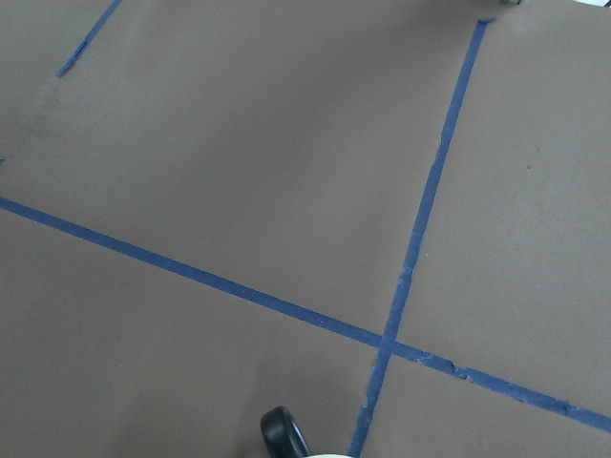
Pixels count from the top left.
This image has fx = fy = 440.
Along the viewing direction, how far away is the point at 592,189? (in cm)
Seen from the camera, the point at 592,189 lies at a depth of 36.6 cm.
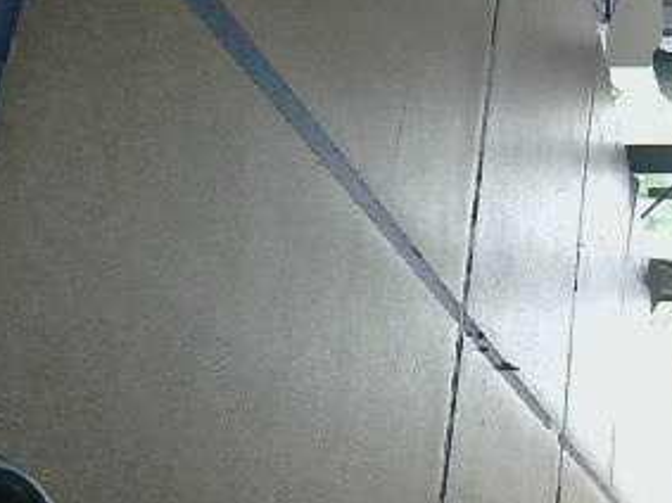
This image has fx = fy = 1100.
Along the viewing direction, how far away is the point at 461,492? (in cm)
Seen from the camera, the point at 461,492 lies at a depth of 60.9 cm.
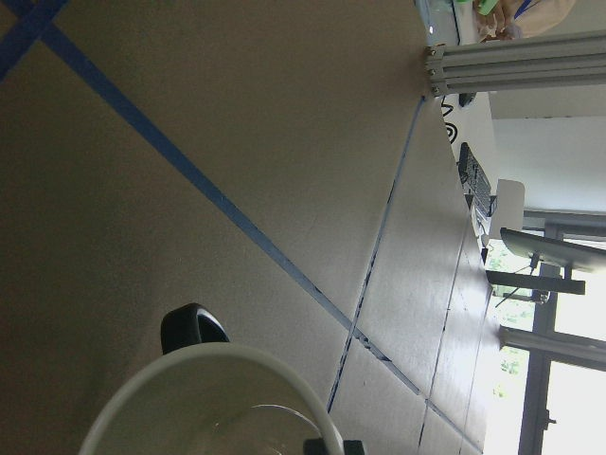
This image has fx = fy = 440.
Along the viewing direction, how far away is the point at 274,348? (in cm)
Seen from the camera, the point at 274,348 lies at a depth of 36.7 cm.
